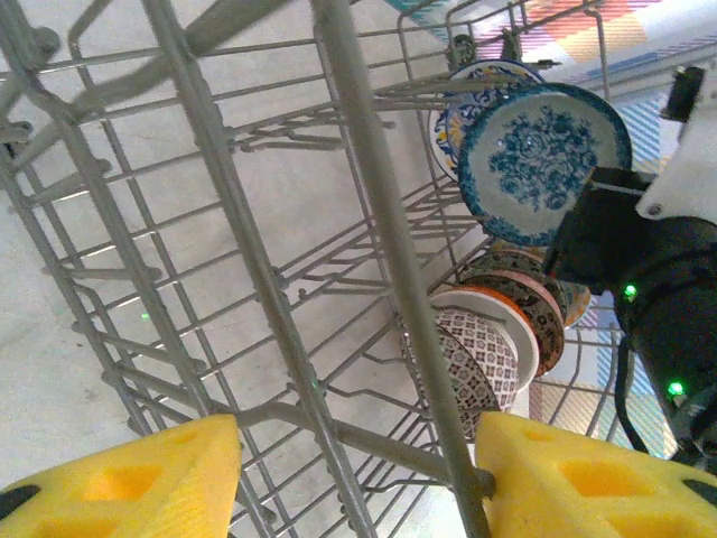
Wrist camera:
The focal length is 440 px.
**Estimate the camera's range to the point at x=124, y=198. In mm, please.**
Roughly 262 millimeters from the viewpoint.

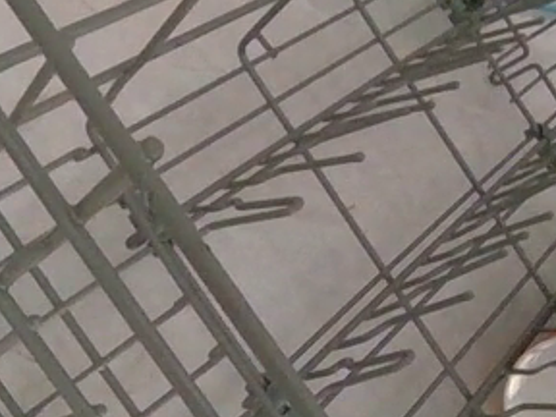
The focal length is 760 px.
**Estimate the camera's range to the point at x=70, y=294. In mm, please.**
Roughly 371 millimeters from the viewpoint.

